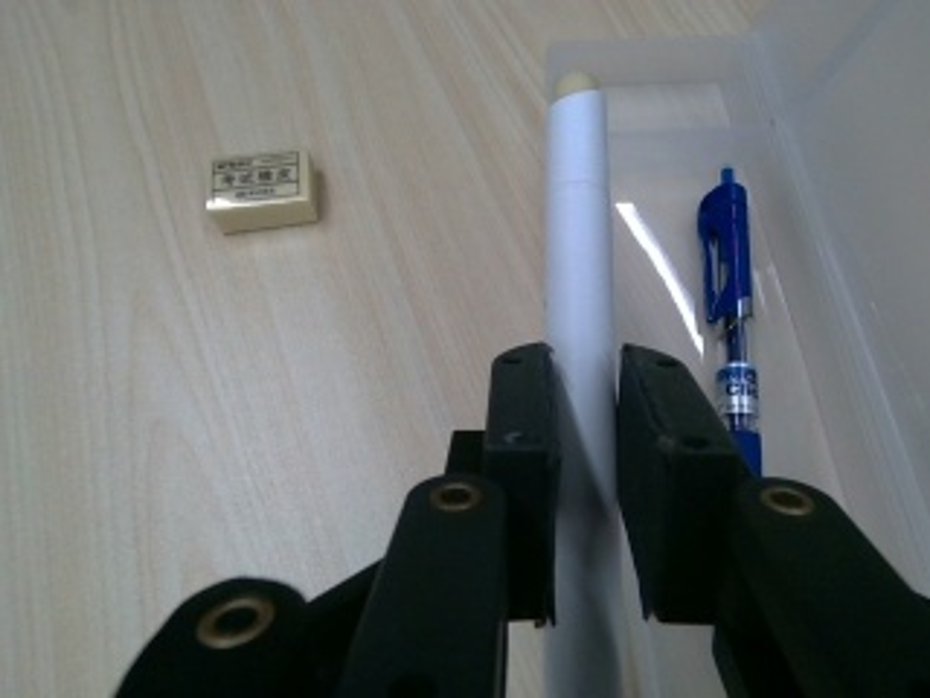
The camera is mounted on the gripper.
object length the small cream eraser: 3.3 cm.
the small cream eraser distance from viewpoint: 20.0 cm.
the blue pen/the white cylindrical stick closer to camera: The white cylindrical stick.
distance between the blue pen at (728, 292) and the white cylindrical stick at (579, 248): 11.4 cm.
